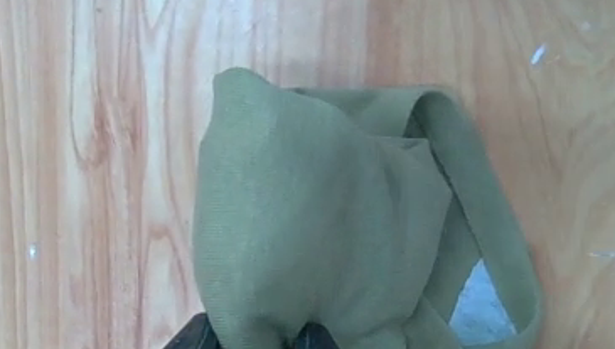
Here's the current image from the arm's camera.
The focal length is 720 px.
What's the straight distance from the point at (602, 26) over to the point at (2, 235) in inches?
5.9 inches
The point at (2, 235) vs the point at (580, 257): is the first one nearer the camera?
nope
Estimate depth: the point at (56, 307). Use inches.
7.0 inches
Camera distance of the point at (374, 59) in inches?
6.6 inches
Report the depth value at the point at (587, 81). Use inches.
6.3 inches
Depth reading at the point at (602, 26) in inches?
6.3 inches
What's the distance to the point at (78, 44) from the camera position in inches?
7.1 inches
